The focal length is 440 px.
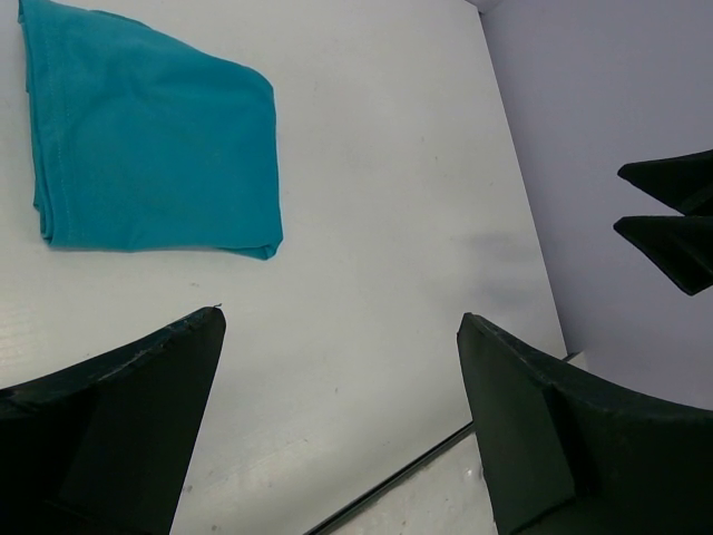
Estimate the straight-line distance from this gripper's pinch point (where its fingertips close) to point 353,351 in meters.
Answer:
0.33

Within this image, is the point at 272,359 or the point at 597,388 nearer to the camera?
the point at 597,388

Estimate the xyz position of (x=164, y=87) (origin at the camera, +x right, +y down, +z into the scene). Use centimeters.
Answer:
(-15.4, -14.5, 34.4)

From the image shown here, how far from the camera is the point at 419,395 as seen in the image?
526mm

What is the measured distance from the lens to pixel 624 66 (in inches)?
28.45

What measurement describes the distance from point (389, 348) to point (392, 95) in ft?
1.15

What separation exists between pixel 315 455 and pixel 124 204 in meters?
0.28

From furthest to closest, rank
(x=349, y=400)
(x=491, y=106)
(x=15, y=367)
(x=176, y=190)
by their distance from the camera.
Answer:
(x=491, y=106) → (x=349, y=400) → (x=176, y=190) → (x=15, y=367)

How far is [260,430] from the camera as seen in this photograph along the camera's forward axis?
38.3cm

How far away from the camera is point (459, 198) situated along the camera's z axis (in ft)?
2.21

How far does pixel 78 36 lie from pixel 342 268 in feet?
1.00

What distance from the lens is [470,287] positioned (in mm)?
645

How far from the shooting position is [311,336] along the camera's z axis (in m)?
0.44

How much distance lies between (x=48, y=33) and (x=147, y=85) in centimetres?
6.6

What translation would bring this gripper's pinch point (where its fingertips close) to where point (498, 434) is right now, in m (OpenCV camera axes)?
(0.041, 0.024, -0.043)

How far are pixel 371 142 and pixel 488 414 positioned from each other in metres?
0.49

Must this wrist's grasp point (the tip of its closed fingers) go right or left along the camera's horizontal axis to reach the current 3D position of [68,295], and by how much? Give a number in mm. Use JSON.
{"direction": "left", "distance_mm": 200}

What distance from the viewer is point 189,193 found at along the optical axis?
14.08 inches

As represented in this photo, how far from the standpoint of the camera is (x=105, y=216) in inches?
12.47

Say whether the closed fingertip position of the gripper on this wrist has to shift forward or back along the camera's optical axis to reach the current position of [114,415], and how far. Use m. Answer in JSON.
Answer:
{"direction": "back", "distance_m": 0.065}

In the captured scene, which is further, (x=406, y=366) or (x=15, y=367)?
(x=406, y=366)

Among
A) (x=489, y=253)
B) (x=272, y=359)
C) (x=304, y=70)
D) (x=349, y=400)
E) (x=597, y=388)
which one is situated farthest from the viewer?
(x=489, y=253)

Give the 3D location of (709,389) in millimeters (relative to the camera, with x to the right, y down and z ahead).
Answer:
(576, 196, 705)

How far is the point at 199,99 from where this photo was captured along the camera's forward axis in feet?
1.20

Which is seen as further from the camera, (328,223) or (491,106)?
(491,106)

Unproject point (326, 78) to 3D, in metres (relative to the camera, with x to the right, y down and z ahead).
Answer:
(-0.037, -0.234, 0.530)

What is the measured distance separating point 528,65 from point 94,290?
2.745 ft
